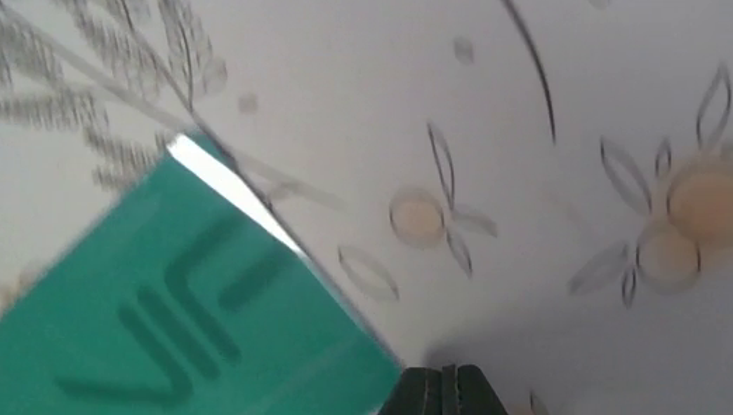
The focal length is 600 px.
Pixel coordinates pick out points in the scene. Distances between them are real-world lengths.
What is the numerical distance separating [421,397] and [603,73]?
0.165 feet

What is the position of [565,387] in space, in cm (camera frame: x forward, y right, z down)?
(9.1, 3.1, 2.8)

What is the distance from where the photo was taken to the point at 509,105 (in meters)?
0.083

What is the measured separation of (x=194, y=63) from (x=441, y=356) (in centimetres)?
6.0

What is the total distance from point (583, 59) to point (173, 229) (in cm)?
7.0

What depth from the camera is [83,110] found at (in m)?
0.103

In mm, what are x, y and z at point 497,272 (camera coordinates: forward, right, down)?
(89, 20, 10)

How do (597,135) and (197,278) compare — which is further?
(197,278)

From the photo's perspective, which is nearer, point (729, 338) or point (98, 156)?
point (729, 338)

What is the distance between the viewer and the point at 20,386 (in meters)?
0.121

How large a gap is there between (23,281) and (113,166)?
30mm

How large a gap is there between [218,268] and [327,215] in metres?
0.022

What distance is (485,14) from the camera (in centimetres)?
8.1

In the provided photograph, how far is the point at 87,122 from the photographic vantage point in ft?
0.340

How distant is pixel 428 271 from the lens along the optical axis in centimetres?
9.3

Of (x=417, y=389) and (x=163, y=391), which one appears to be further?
(x=163, y=391)

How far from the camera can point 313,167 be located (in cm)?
9.4

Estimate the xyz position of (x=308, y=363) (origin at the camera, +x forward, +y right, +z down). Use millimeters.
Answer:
(102, -9, 26)

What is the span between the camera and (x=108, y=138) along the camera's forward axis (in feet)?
0.339

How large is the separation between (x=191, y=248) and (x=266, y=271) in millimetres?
13

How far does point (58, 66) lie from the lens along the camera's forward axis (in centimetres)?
10.3
